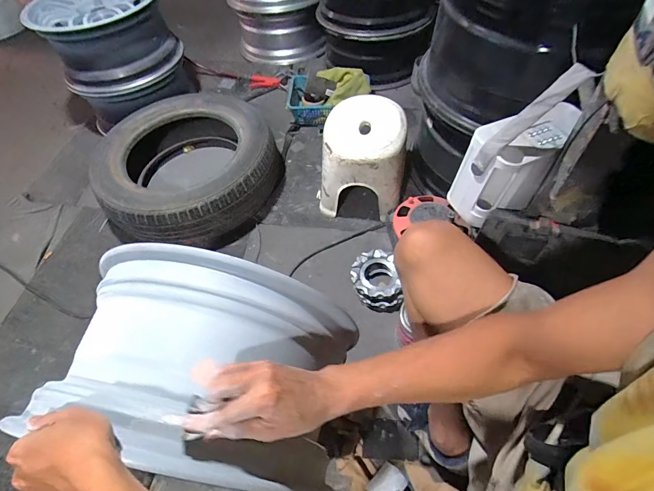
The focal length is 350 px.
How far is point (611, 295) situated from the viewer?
11.33 inches

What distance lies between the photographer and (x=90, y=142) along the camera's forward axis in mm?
1200

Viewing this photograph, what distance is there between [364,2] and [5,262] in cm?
133.3

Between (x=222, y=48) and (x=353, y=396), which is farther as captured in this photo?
(x=222, y=48)

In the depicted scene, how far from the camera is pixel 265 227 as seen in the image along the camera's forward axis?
101.8cm

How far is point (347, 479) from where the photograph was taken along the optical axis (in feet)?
2.169

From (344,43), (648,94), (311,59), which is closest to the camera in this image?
(648,94)

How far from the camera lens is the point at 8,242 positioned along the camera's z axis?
1030mm

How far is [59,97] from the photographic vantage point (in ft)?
4.610

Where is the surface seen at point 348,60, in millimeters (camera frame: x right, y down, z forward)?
(77, -675, 1264)

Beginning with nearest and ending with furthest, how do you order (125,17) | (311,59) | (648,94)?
(648,94) < (125,17) < (311,59)

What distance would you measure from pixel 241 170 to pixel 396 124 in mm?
416

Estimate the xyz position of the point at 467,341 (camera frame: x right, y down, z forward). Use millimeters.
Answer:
(157, 107, 386)

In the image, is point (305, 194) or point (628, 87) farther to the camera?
point (305, 194)

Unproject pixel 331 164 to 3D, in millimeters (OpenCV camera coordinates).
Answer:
(12, -208, 890)

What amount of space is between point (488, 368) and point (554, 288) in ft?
1.209

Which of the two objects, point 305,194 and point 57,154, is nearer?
point 305,194

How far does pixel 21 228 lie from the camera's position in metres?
1.060

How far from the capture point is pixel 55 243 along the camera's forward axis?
1061 millimetres

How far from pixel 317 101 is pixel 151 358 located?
1.050m

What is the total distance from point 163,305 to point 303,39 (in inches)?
46.79

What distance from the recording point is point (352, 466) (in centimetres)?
66.0

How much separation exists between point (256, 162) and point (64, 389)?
680 millimetres
